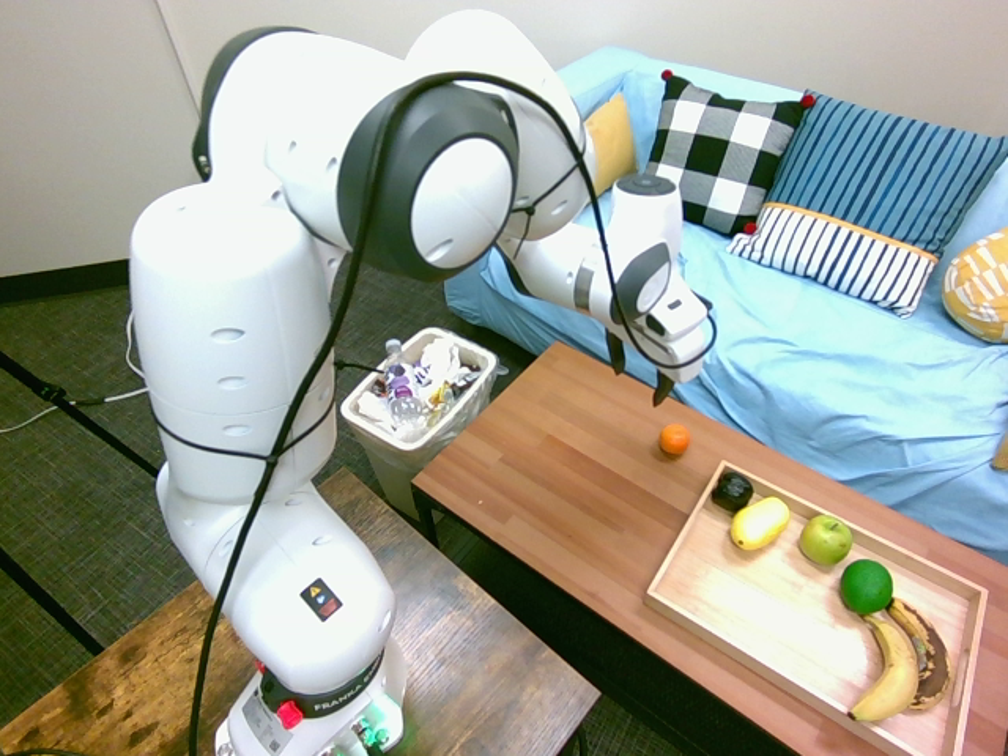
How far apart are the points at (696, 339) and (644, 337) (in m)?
0.079
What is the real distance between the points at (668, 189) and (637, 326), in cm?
21.2
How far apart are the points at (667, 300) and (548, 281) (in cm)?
16.6
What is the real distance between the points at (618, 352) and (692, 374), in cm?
15.6
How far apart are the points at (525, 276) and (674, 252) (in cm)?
18.2
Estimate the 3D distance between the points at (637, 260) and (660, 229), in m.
0.059
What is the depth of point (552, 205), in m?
0.501
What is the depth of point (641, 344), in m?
0.872
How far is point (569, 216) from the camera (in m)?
0.525
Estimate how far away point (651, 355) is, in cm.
86.3
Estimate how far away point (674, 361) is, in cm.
81.8
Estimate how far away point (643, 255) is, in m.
0.690
